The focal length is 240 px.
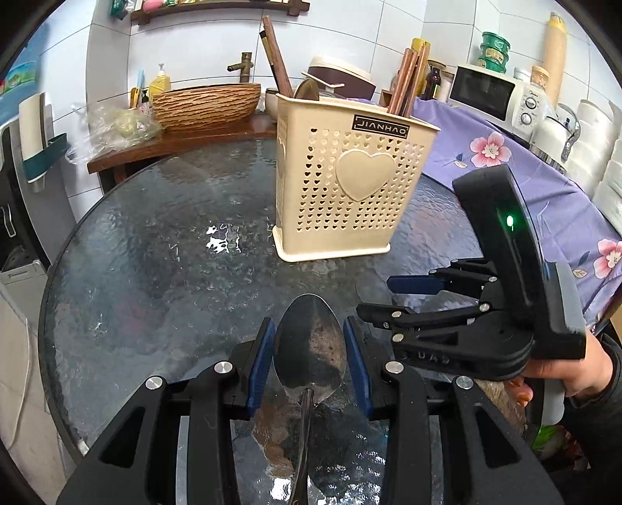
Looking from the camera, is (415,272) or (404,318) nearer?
(404,318)

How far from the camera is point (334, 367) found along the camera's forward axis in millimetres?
105

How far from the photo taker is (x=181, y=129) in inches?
22.64

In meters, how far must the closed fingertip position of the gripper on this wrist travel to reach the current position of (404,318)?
0.065

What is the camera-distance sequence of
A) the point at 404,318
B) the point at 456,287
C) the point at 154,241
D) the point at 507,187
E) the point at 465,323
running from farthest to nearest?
the point at 154,241, the point at 456,287, the point at 404,318, the point at 465,323, the point at 507,187

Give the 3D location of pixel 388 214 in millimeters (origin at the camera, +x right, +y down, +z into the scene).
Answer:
(82, -49, 237)

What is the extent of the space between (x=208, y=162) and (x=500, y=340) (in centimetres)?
51.6

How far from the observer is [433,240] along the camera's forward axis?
1.037 feet

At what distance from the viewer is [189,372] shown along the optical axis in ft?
0.482

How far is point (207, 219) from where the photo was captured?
0.283 meters

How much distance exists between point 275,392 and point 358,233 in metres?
0.169

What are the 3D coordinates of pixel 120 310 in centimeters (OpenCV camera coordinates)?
(-17.9, 4.6, 16.8)

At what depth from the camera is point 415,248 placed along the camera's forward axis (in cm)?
29.4

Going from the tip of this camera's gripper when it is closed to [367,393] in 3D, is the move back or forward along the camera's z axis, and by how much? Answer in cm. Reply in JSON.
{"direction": "back", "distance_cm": 6.3}

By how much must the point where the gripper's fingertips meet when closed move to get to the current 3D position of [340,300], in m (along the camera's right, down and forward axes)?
(0.028, 0.001, 0.086)

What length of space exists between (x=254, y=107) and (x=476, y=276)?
80.5cm

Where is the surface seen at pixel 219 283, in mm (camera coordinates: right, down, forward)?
(-85, 21, 212)

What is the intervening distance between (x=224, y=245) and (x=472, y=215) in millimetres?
235

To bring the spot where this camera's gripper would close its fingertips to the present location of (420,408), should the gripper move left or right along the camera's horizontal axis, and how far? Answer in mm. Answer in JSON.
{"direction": "right", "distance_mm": 32}

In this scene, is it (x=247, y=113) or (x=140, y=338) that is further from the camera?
(x=247, y=113)

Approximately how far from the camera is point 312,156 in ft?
0.551

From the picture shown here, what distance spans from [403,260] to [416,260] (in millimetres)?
19

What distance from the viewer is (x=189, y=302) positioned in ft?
0.628

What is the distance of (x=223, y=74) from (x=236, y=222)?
0.948 m

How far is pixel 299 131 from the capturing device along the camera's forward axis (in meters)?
0.151

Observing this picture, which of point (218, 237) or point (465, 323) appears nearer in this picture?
point (465, 323)

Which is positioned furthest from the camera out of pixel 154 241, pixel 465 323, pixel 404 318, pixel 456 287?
pixel 154 241
